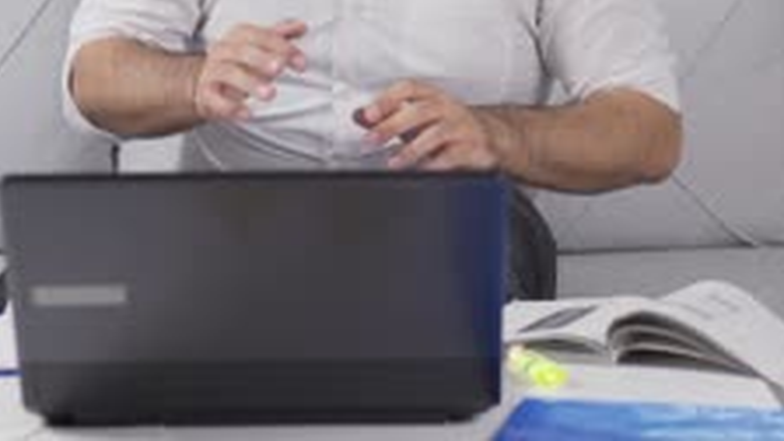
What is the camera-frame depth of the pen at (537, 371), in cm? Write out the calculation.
Edge pixels: (506, 359), (568, 382)
True span across the view ≈ 4.8 cm
Apparent span = sqrt((568 - 506)^2 + (382 - 359)^2) = 66 px
Focal length ≈ 3410 px
Distance from the camera = focal length * true span / apparent span = 3410 * 4.8 / 66 = 248.0 cm
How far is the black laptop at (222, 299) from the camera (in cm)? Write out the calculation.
Edge pixels: (8, 296), (503, 289)
True span across the view ≈ 34.0 cm
Apparent span = sqrt((503 - 8)^2 + (296 - 289)^2) = 495 px
Distance from the camera = focal length * true span / apparent span = 3410 * 34.0 / 495 = 234.2 cm
